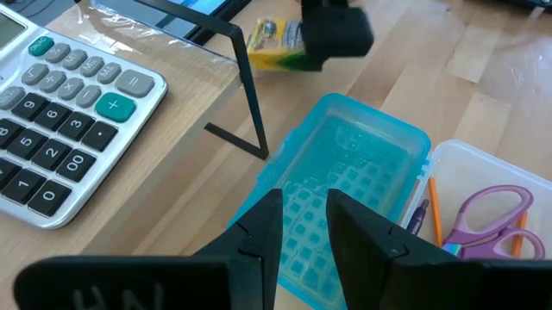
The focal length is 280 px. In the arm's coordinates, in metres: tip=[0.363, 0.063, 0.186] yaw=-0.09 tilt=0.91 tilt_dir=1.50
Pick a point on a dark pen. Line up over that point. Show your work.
Dark pen: at (418, 214)
Going straight down, the gripper lands at: (295, 279)
Offset right in the image ~ 0.130 m
Offset up in the image ~ 0.060 m
Image right, in the arm's axes = (cos(yaw), sin(yaw)) = (cos(-0.09), sin(-0.09)) = (0.996, -0.090)
Image up, in the arm's axes = (-sin(yaw), cos(yaw)) = (0.090, 0.996)
Move = offset right * image right + offset up * image up = 0.130 * (0.996, -0.090) + 0.060 * (0.090, 0.996) = (0.135, 0.048) m
Target = tip + move = (0.363, 0.063) + (0.135, 0.048) = (0.498, 0.111) m
Distance to move = sqrt(0.135**2 + 0.048**2) = 0.143 m
Lined up before the move (within 0.02 m)? 0.143 >= 0.02, so no
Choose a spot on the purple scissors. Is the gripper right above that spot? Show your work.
Purple scissors: at (496, 211)
Going straight down, the gripper lands at: (295, 279)
Offset right in the image ~ 0.209 m
Offset up in the image ~ 0.062 m
Image right, in the arm's axes = (cos(yaw), sin(yaw)) = (cos(-0.09), sin(-0.09)) = (0.996, -0.090)
Image up, in the arm's axes = (-sin(yaw), cos(yaw)) = (0.090, 0.996)
Move = offset right * image right + offset up * image up = 0.209 * (0.996, -0.090) + 0.062 * (0.090, 0.996) = (0.214, 0.043) m
Target = tip + move = (0.363, 0.063) + (0.214, 0.043) = (0.577, 0.106) m
Distance to move = sqrt(0.214**2 + 0.043**2) = 0.218 m
Lined up (within 0.02 m)? 0.218 >= 0.02, so no
